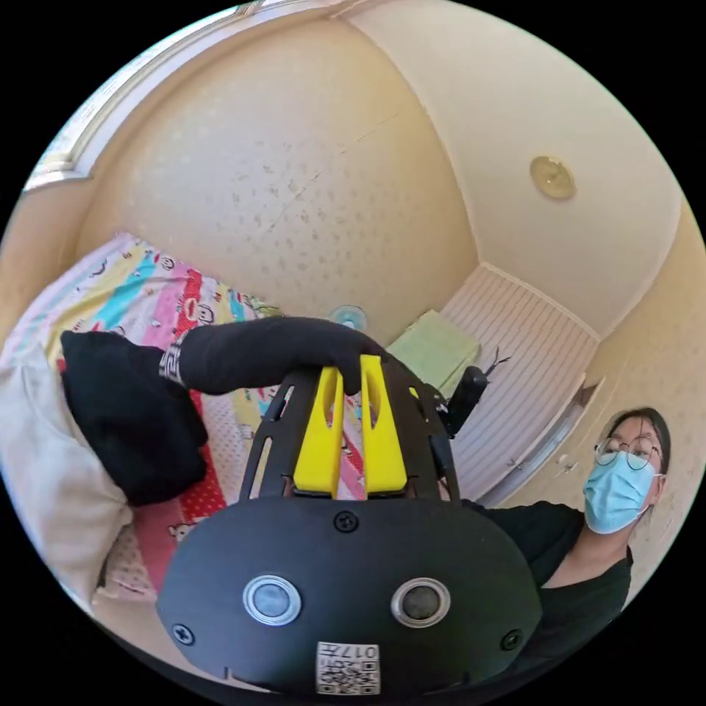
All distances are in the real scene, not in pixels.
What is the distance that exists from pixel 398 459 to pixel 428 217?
2.170 m

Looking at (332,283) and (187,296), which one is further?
(332,283)

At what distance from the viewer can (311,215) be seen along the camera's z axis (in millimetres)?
1220

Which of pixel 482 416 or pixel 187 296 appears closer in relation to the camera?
pixel 187 296

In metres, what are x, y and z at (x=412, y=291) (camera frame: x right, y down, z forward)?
(0.645, -0.757, 2.204)

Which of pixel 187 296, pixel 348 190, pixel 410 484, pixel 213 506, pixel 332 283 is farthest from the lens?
pixel 332 283

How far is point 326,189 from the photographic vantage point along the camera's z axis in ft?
3.702

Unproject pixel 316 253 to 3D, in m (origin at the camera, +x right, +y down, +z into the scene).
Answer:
(-0.292, -0.798, 1.434)

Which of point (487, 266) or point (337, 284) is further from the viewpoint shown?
point (487, 266)

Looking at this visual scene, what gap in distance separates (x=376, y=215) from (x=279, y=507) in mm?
1819

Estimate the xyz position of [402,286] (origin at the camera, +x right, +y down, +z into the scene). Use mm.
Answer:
(499, -766, 2078)

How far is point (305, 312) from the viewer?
174.8 cm

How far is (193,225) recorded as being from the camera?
878mm

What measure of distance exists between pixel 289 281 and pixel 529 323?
9.245ft

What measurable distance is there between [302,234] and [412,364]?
185.2 centimetres

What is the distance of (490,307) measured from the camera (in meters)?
2.359

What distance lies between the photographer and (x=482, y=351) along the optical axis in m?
2.343

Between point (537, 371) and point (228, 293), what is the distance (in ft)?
10.696

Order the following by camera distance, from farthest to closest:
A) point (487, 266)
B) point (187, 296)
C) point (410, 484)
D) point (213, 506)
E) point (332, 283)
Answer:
point (487, 266)
point (332, 283)
point (187, 296)
point (213, 506)
point (410, 484)

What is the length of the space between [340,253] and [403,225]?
2.075 ft

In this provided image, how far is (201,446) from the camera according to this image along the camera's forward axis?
0.449 m

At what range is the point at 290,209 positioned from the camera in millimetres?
1134

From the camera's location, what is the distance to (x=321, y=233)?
1343 millimetres
